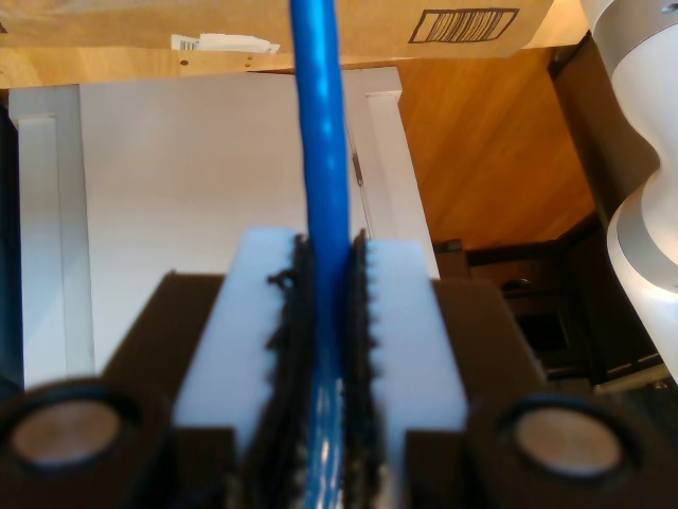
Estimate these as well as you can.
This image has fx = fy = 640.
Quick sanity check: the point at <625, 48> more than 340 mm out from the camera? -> Yes
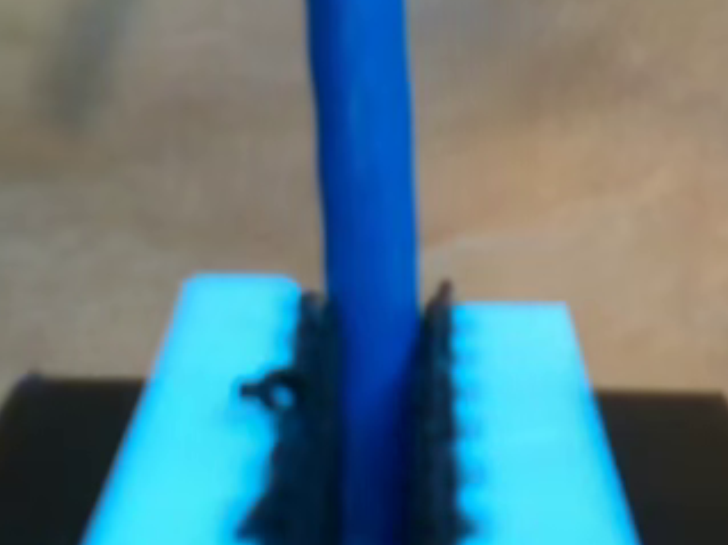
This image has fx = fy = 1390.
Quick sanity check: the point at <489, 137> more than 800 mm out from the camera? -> No
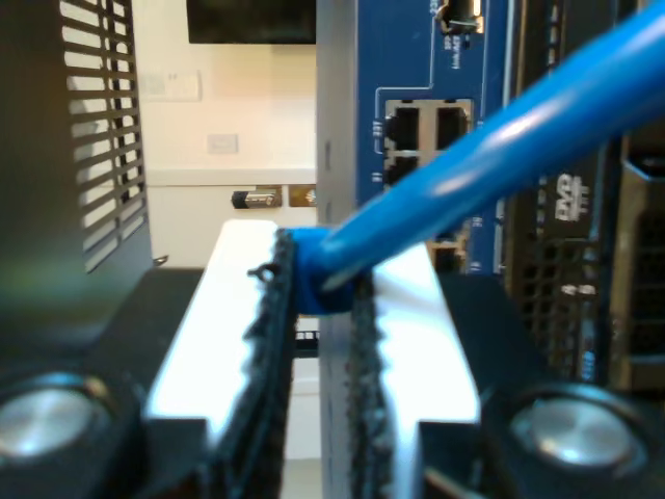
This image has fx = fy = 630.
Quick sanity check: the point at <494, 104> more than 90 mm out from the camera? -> Yes
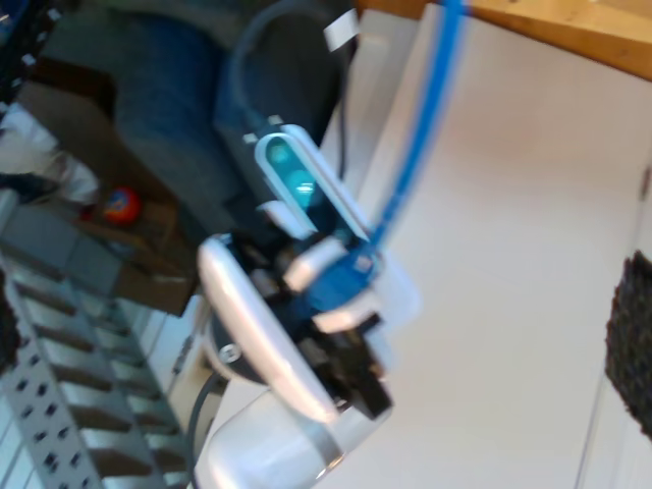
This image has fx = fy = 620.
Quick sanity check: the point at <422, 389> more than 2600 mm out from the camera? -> No
